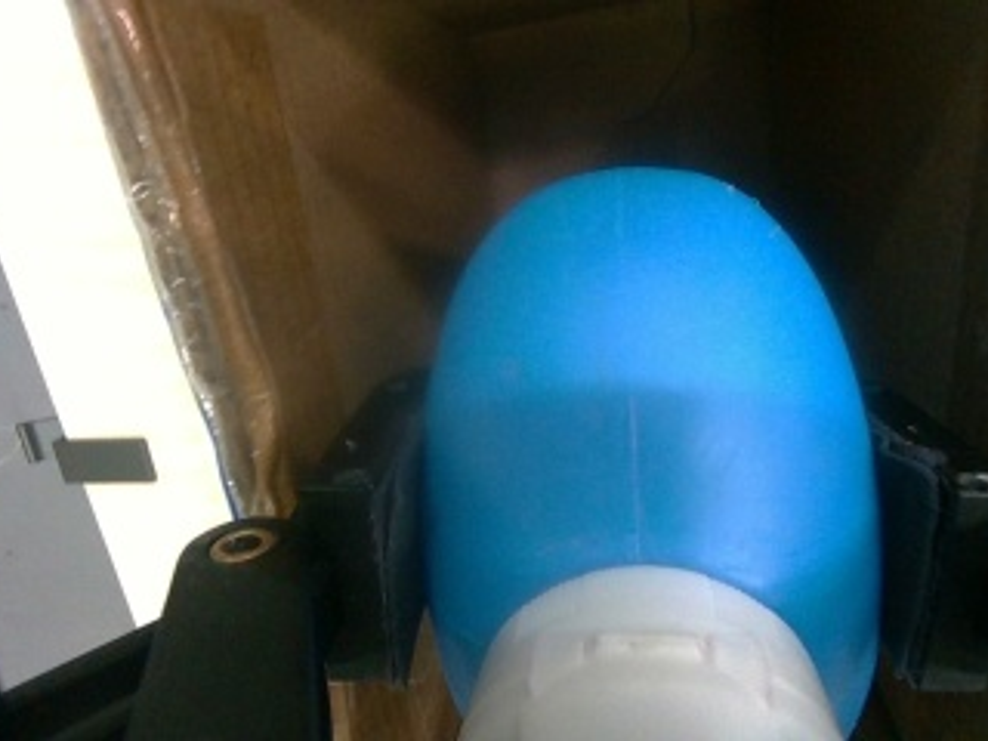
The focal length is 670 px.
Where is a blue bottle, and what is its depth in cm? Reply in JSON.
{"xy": [646, 427], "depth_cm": 7.1}
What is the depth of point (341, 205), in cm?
10.5
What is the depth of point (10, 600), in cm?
108.9
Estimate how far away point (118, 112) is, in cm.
6.4
